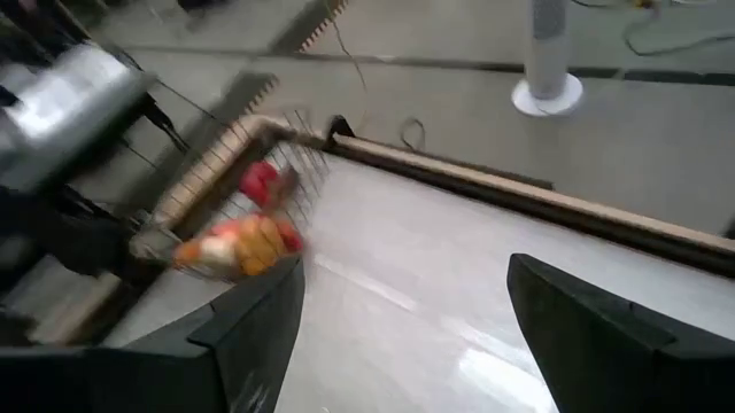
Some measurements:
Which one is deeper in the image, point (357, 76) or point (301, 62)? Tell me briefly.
Point (301, 62) is further away.
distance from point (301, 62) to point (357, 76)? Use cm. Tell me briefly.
I'd say 74 cm.
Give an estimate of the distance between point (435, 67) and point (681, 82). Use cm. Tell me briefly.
~122 cm
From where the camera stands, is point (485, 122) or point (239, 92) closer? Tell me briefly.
Point (485, 122) sits closer.
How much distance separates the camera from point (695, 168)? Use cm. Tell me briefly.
Approximately 130 cm.
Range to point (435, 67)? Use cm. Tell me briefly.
Around 229 cm.
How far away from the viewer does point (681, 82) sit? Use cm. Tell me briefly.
About 153 cm.
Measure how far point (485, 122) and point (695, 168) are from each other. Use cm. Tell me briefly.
Just about 84 cm.
